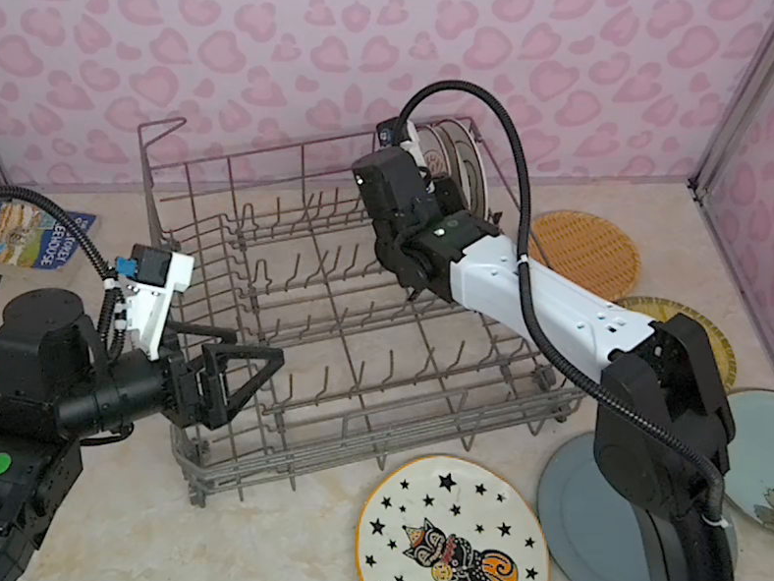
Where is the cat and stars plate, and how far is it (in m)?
(453, 561), 0.837 m
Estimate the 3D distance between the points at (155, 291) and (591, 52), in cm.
78.1
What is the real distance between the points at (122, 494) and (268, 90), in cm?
61.0
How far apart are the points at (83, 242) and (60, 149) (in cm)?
67.4
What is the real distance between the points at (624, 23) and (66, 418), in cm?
90.7
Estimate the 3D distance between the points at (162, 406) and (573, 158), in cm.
87.8
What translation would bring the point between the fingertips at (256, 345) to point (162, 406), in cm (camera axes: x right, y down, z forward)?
-7.3, 4.2, -6.5
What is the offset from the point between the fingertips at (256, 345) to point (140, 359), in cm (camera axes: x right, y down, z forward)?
-9.0, 0.2, -7.0
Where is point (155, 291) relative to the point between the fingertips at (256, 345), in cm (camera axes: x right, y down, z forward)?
-7.9, -5.3, -6.4
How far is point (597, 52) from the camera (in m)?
1.077
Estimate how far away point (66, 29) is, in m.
1.040
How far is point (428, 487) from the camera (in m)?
0.890
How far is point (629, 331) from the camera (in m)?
0.566
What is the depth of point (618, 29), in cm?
105.5
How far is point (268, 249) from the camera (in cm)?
111.3
